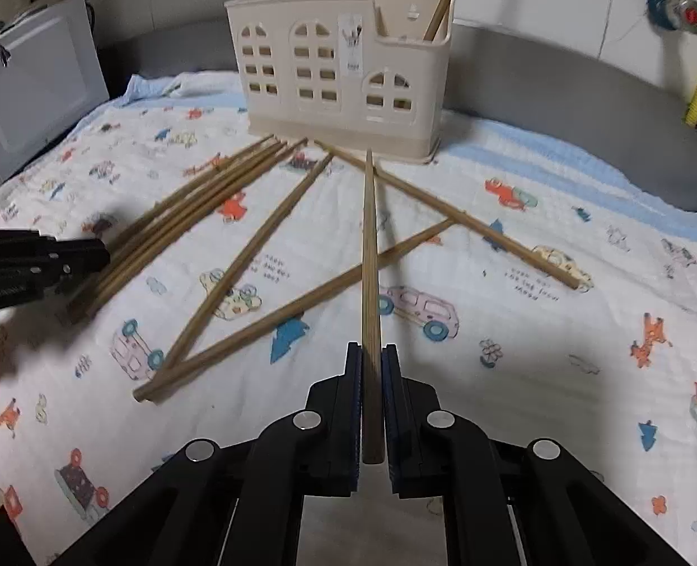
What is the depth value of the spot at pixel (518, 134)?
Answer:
11.7 inches
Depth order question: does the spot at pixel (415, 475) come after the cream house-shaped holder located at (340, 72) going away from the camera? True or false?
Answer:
False
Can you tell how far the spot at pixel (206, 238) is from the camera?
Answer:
9.0 inches
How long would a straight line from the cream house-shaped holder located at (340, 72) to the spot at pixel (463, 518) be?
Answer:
10.9 inches
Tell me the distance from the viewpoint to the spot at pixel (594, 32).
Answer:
8.0 inches
